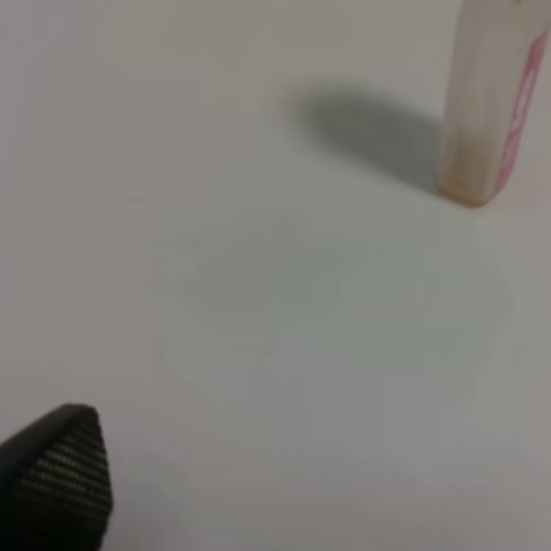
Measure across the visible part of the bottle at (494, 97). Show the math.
Real size ≈ 4.2 cm
Edges: (447, 85), (529, 107)
Apparent size = sqrt((529 - 447)^2 + (107 - 85)^2) = 85 px
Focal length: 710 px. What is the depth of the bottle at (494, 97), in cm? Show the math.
Depth = focal length * real size / apparent size = 710 * 4.2 / 85 = 35.1 cm
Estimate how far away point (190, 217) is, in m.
0.371
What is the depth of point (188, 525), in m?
0.273
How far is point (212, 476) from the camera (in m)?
0.286
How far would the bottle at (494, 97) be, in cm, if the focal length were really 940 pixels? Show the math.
Depth = focal length * real size / apparent size = 940 * 4.2 / 85 = 46.4 cm
